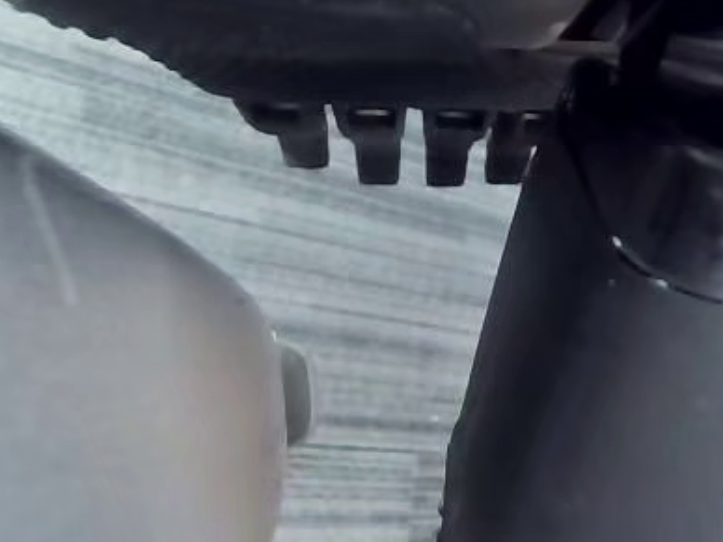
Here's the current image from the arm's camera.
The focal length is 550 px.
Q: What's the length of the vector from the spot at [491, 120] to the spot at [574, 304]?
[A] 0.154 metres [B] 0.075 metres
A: B
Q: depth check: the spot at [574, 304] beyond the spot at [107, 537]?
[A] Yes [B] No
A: B
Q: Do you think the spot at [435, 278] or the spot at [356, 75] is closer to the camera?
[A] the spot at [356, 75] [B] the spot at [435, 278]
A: A
